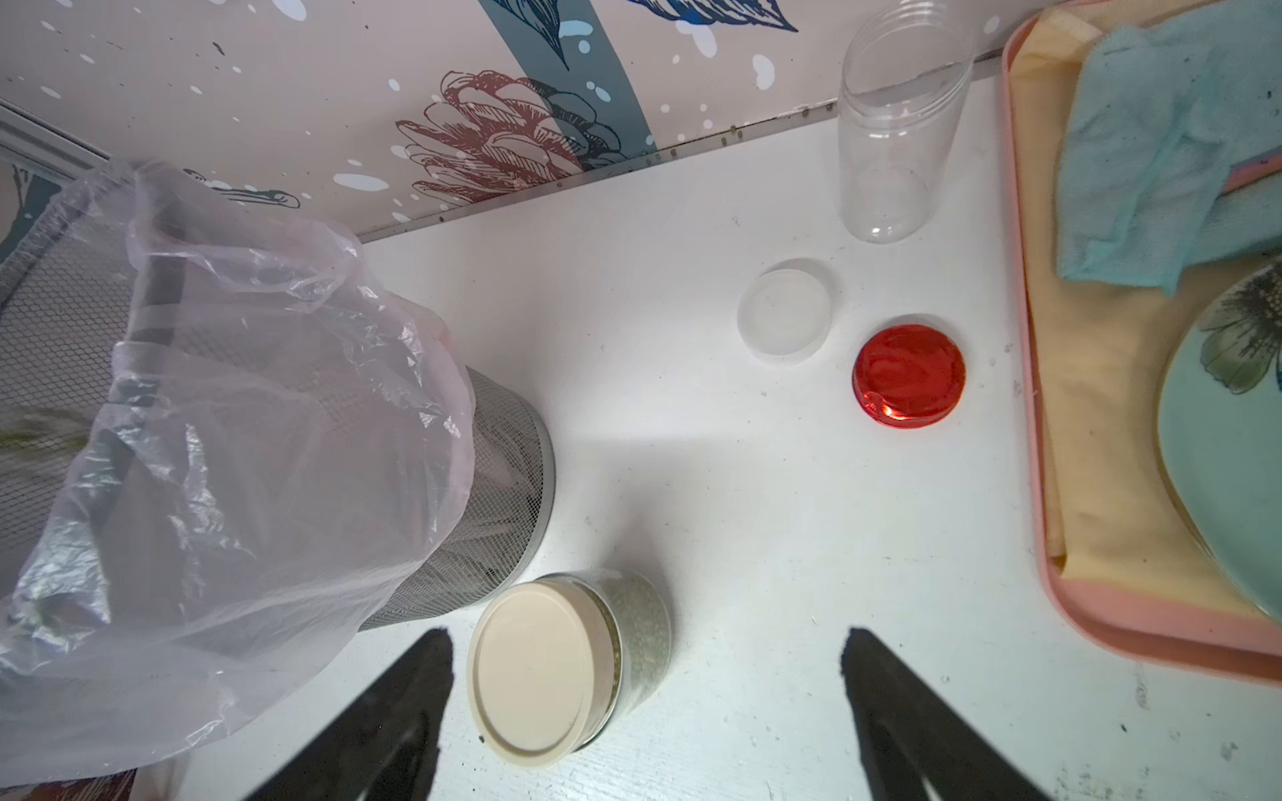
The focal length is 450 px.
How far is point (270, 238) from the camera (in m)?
0.177
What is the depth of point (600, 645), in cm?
22.8
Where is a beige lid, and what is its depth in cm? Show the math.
Pixel: (555, 673)
Endpoints: (467, 680), (615, 664)
Size in the image = √((615 - 467)² + (680 - 664)²) = 149 px
True size ≈ 8.2 cm
Distance from the camera = focal length × true size / size in the image = 450 × 8.2 / 149 = 24.8 cm
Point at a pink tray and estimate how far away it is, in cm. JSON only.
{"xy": [1019, 209], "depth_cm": 29.1}
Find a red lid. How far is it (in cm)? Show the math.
Pixel: (909, 374)
Endpoints: (909, 324), (909, 428)
Size in the image = 428 - 324 = 104 px
True size ≈ 6.5 cm
Distance from the camera = focal length × true size / size in the image = 450 × 6.5 / 104 = 28.1 cm
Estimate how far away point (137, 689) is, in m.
0.168
